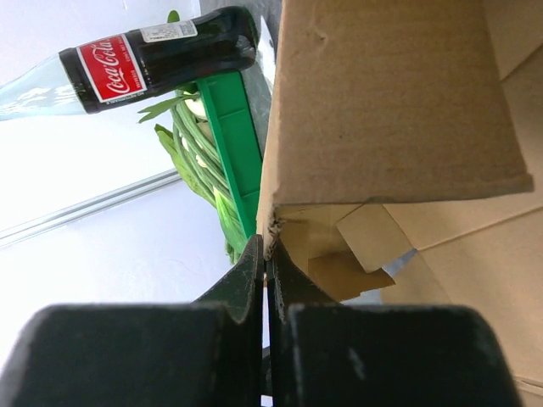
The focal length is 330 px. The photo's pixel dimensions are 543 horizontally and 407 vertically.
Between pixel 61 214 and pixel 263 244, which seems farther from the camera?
pixel 61 214

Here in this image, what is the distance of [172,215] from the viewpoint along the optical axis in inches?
33.94

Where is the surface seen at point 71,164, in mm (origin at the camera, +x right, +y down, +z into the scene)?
(-431, -85, 715)

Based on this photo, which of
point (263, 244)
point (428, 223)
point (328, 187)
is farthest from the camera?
point (428, 223)

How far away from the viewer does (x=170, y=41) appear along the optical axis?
31.4cm

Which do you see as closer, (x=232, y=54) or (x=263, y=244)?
(x=263, y=244)

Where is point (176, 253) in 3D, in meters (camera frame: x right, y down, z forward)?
(-0.233, 0.124, 0.822)

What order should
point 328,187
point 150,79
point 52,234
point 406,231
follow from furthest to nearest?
point 52,234, point 150,79, point 406,231, point 328,187

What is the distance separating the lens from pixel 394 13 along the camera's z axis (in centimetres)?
8.8

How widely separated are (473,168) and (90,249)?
2.899ft

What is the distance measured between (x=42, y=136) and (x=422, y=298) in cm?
68.8

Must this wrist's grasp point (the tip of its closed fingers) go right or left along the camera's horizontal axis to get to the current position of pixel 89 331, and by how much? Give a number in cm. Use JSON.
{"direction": "left", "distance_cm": 1.6}

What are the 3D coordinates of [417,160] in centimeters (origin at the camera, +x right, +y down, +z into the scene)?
(3.5, -1.0, 8.0)

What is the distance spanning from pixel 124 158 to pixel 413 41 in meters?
0.788

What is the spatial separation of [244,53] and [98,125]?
0.436 metres

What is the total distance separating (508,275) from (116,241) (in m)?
0.825

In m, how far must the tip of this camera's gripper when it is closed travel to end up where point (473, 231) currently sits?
0.117

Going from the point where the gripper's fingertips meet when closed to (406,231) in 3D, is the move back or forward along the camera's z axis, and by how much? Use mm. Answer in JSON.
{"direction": "forward", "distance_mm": 81}

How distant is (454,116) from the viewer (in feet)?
0.268

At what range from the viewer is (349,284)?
0.236 meters

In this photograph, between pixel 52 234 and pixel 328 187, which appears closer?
pixel 328 187

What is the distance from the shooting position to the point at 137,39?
1.000 feet

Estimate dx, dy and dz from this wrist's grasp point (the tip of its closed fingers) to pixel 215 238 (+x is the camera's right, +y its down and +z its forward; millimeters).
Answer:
(-136, 70, 697)

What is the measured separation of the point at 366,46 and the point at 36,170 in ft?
2.590

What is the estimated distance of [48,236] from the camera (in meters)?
0.805

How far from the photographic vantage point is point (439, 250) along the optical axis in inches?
8.27

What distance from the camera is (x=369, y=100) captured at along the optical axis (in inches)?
3.30
